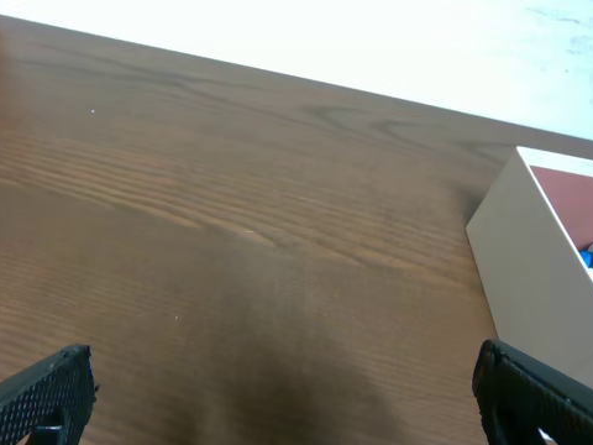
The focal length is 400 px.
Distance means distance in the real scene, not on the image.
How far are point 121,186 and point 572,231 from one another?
1.343 ft

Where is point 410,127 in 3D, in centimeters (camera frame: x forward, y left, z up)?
(52.5, -14.7, 12.2)

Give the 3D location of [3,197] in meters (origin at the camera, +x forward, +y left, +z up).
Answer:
(0.314, 0.241, 0.021)

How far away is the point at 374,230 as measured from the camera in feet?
1.188

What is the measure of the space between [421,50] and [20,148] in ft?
1.624

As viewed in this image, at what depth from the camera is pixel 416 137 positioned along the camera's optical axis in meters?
0.507

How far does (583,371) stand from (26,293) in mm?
331

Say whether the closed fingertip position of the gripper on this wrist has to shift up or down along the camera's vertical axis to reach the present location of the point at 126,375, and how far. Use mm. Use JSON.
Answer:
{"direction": "down", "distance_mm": 55}

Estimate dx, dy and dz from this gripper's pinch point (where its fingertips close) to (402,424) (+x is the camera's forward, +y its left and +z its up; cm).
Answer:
(14.2, -6.8, -8.5)

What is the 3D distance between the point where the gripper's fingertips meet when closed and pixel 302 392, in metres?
0.161

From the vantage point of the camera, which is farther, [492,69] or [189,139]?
[492,69]

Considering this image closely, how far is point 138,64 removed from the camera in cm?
53.6

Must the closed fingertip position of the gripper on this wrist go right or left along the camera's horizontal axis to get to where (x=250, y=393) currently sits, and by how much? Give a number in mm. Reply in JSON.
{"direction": "left", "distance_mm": 21}

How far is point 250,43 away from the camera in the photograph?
22.45 inches

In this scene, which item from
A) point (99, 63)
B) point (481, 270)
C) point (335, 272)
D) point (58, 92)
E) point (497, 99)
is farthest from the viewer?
point (497, 99)

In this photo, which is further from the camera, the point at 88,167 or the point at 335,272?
the point at 88,167

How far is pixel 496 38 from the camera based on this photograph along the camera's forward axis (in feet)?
1.730

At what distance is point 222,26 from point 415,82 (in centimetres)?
28.4

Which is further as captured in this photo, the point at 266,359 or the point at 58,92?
the point at 58,92

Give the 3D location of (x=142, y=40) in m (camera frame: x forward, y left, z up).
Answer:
(0.586, 0.231, 0.273)

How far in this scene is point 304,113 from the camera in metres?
0.507

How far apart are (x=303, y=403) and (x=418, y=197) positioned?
0.251 meters

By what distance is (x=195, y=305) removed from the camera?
272 mm

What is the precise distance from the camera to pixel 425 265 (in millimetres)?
341

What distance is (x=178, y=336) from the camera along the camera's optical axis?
0.827 feet

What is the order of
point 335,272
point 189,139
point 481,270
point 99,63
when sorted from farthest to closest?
point 99,63 > point 189,139 > point 481,270 > point 335,272

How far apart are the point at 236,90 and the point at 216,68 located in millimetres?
72
